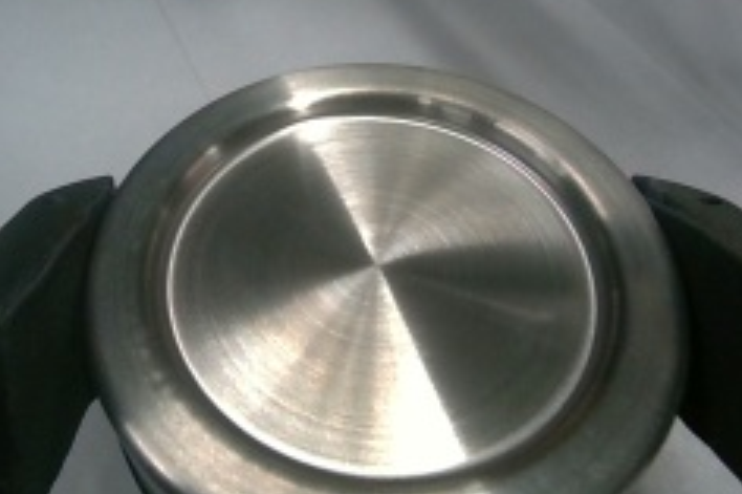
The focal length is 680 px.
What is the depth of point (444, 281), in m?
0.08
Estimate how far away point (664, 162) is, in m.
0.13
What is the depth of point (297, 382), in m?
0.07
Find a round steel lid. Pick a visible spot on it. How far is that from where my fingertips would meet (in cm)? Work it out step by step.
Where the fingertips would meet: at (360, 231), depth ≈ 11.2 cm
Round steel lid: at (385, 309), depth ≈ 7.5 cm
Forward = object depth − fingertip depth = 7.5 − 11.2 = -3.7 cm
Right of the fingertips ≈ 0.0 cm
Down from the fingertips ≈ 0.6 cm
Distance = √(forward² + right² + down²) = √((-3.7)² + 0.0² + 0.6²) = 3.7 cm
